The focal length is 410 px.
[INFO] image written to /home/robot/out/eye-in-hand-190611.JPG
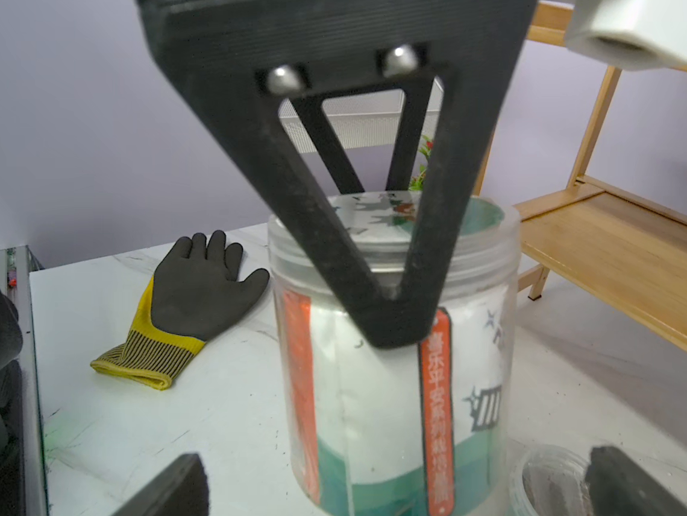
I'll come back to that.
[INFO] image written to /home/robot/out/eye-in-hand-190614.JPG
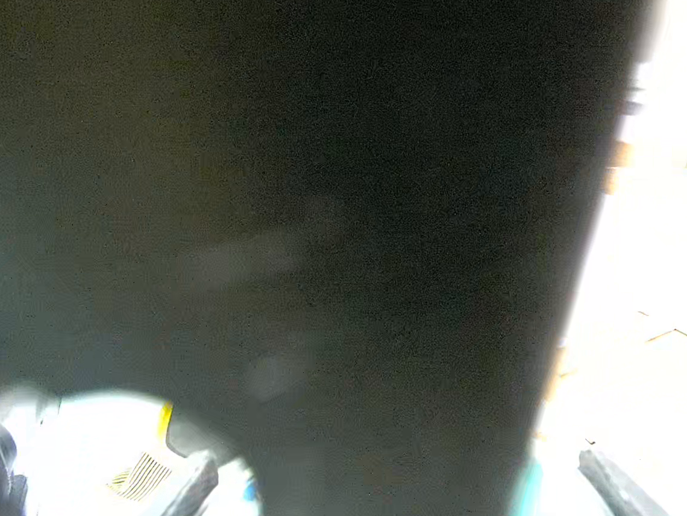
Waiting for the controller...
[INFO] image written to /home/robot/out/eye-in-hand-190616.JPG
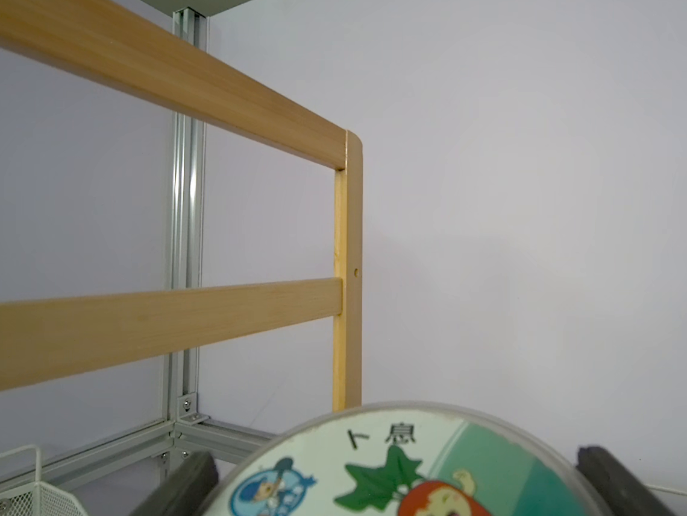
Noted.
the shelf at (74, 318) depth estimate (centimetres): 12.0
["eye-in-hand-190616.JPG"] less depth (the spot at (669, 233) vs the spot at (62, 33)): spot at (62, 33)
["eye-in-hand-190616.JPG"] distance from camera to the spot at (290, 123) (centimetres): 19.3
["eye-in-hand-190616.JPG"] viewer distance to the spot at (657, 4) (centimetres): 30.4
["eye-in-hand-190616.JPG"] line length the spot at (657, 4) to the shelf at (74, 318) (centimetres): 44.1
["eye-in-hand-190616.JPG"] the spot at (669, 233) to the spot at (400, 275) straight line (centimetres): 24.8
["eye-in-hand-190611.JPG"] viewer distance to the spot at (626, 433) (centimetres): 37.9
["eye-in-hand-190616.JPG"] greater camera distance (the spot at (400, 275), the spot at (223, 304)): spot at (400, 275)
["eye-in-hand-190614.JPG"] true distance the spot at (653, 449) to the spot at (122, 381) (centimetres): 30.3
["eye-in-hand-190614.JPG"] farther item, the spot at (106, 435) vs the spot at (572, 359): spot at (106, 435)
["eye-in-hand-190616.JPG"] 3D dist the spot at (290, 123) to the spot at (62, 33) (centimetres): 9.2
